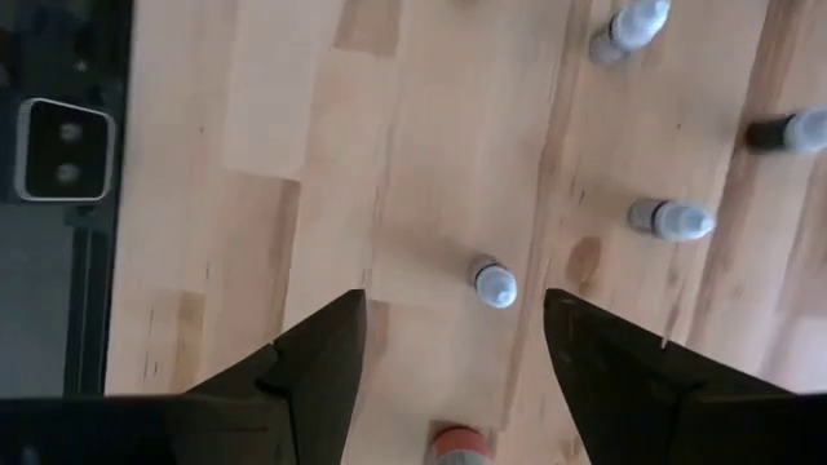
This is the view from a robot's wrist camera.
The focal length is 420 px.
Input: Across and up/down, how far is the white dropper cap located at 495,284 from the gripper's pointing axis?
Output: To center the white dropper cap located at 495,284 on the tool axis, the gripper moves 0.023m to the right and 0.032m down.
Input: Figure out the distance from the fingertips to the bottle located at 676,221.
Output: Around 0.131m to the bottle located at 676,221.
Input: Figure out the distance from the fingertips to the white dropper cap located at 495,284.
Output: Around 0.082m to the white dropper cap located at 495,284.
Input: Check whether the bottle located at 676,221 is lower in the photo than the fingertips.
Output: No.
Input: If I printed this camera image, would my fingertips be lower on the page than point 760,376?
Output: No.
